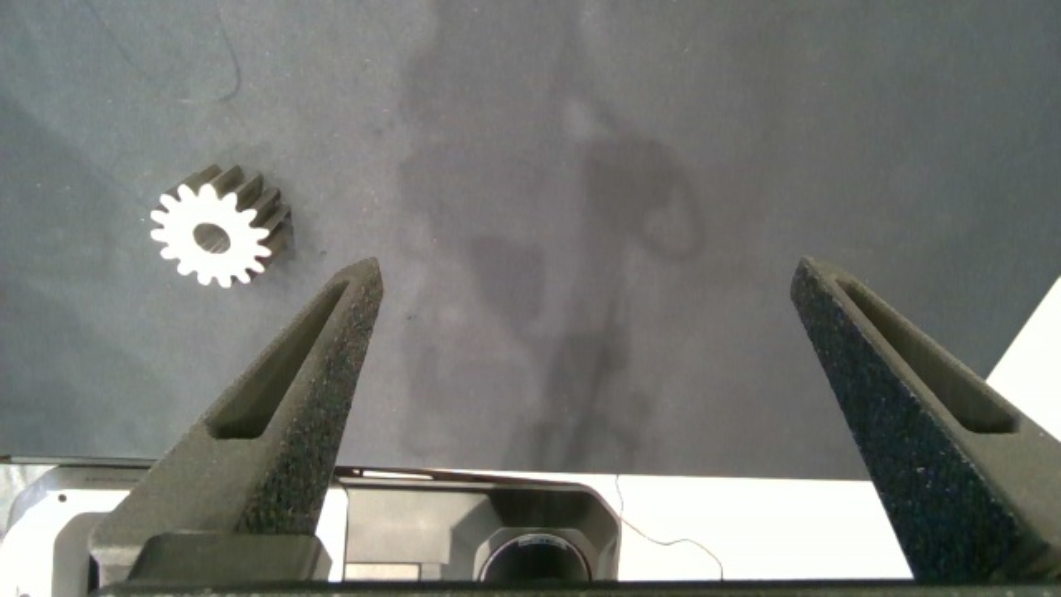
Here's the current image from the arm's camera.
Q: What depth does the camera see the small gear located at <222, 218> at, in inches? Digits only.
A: 9.2
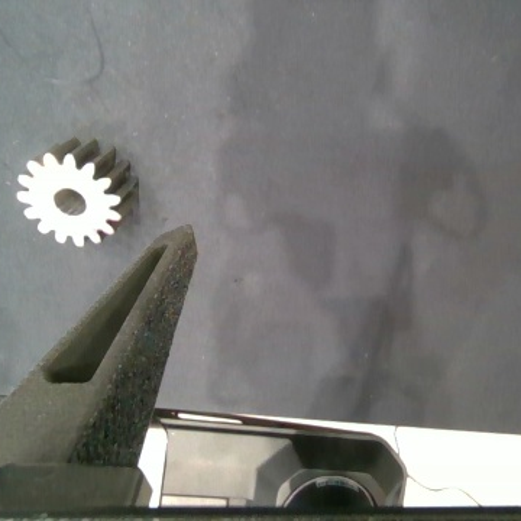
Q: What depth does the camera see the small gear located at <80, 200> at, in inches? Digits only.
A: 9.7
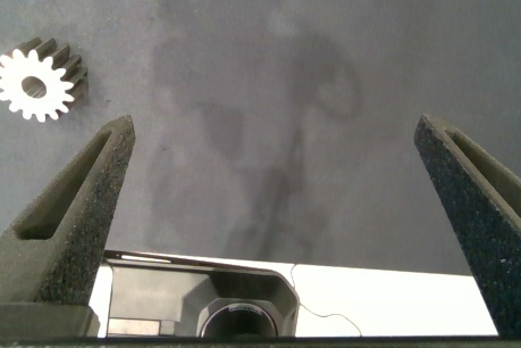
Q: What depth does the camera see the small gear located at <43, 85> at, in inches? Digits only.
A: 9.8
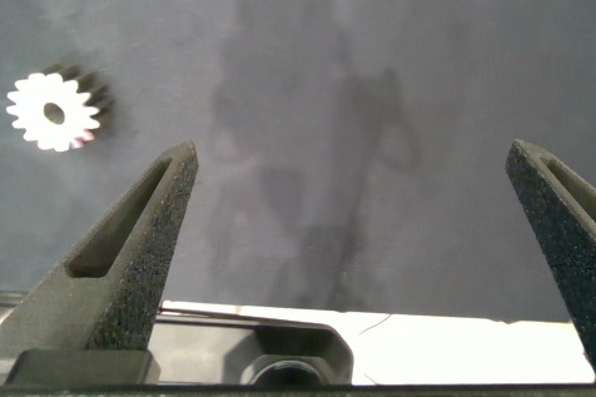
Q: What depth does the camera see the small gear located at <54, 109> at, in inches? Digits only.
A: 10.0
